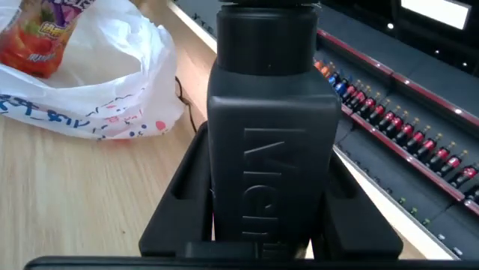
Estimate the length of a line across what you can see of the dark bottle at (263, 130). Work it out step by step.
Physical span ~ 3.4 cm
Edges: (208, 130), (335, 130)
Apparent span = 335 - 208 = 127 px
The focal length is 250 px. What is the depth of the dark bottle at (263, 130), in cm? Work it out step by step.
Depth = focal length * physical span / apparent span = 250 * 3.4 / 127 = 6.7 cm
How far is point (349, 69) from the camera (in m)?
1.993
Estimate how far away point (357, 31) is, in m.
2.098
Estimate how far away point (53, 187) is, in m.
0.225
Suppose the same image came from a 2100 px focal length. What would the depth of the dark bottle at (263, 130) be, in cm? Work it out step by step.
Depth = focal length * physical span / apparent span = 2100 * 3.4 / 127 = 56.2 cm
